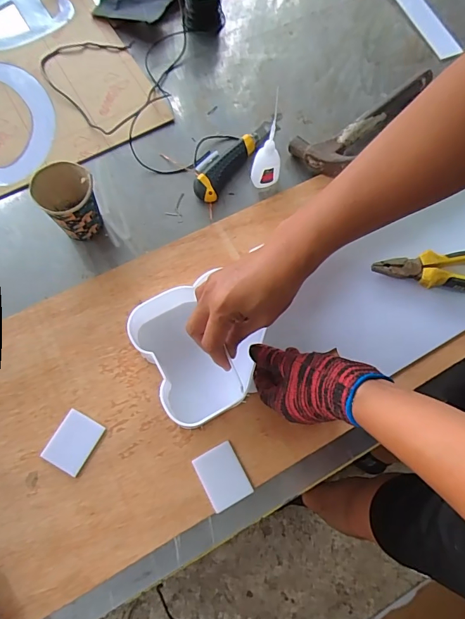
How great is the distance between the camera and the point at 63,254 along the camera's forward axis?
584 mm

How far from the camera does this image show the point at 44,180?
0.531m

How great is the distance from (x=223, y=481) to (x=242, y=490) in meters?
0.024

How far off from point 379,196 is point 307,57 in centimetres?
51.4

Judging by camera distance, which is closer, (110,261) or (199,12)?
(110,261)

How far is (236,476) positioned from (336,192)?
1.094 ft

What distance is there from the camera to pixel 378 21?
771 mm

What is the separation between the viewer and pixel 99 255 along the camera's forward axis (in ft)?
1.922

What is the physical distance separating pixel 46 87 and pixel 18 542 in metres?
0.668

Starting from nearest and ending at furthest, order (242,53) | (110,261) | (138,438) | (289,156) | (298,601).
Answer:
(138,438) < (110,261) < (289,156) < (242,53) < (298,601)

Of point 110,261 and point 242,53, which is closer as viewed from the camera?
point 110,261

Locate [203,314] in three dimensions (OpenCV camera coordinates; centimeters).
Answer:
(-3.0, 0.6, 41.6)

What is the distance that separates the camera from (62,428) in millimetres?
483

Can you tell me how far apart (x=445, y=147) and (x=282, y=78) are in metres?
0.484

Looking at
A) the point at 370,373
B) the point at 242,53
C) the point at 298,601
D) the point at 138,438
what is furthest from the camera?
the point at 298,601

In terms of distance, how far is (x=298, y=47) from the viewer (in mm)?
736

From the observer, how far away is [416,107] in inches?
13.25

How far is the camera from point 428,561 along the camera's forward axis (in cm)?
53.3

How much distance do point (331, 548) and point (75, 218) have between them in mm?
1093

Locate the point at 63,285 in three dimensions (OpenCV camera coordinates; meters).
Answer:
(-0.239, -0.034, 0.569)

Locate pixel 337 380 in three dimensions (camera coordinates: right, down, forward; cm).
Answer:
(10.0, 6.7, 38.4)

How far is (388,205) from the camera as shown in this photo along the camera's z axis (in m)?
0.361
